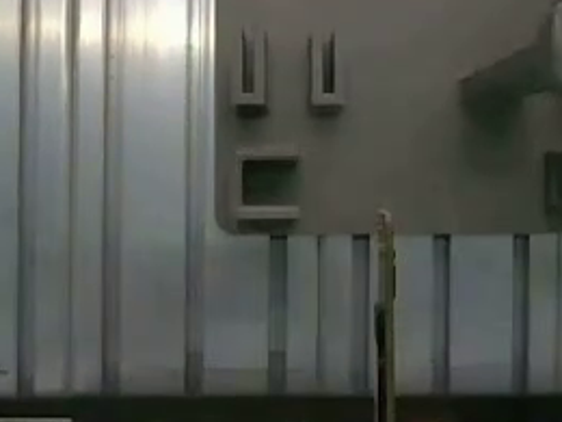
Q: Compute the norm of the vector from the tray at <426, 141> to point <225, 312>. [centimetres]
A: Around 12.7 centimetres.
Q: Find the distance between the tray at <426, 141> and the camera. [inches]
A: Around 16.1 inches.
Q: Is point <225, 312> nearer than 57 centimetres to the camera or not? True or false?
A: True.
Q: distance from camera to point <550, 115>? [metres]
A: Around 0.407 metres.
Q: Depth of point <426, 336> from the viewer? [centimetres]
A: Around 41.6 centimetres.
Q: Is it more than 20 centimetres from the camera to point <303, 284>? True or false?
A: True.
